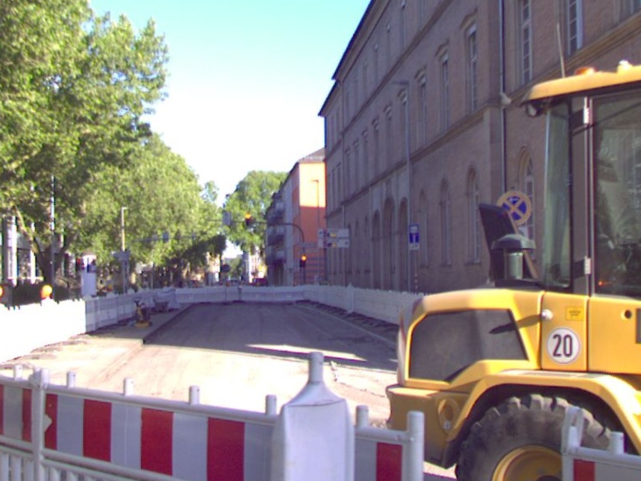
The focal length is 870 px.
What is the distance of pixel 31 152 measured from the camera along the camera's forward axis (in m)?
35.4

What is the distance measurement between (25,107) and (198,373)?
10.9 metres

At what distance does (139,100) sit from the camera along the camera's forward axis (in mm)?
36283

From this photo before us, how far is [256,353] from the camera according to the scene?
20.6m

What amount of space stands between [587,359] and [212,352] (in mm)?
17253

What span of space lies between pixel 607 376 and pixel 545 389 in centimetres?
50

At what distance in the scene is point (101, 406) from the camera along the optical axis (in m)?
12.0

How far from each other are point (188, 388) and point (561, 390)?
996cm

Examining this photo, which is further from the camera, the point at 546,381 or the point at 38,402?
the point at 38,402

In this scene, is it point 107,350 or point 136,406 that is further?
point 107,350

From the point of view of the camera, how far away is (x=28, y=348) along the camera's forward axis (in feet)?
62.1

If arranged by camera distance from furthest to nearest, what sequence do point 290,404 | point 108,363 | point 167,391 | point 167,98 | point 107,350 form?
point 167,98 > point 107,350 > point 108,363 > point 167,391 > point 290,404

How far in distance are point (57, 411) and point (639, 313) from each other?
799cm

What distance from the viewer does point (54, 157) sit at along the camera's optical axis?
1481 inches

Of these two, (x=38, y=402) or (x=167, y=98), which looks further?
(x=167, y=98)

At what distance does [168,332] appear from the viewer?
30861 millimetres

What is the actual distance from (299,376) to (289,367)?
63.0 inches

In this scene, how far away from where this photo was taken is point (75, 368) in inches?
648

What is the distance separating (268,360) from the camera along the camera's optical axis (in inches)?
744

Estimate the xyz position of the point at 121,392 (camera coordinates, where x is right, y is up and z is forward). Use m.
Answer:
(-3.19, -2.34, 13.61)

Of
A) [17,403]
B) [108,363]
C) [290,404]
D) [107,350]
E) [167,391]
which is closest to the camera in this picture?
[17,403]

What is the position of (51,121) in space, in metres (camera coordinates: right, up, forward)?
(-10.53, 4.48, 33.45)

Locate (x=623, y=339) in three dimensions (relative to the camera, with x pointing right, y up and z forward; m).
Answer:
(1.53, -0.50, 4.57)
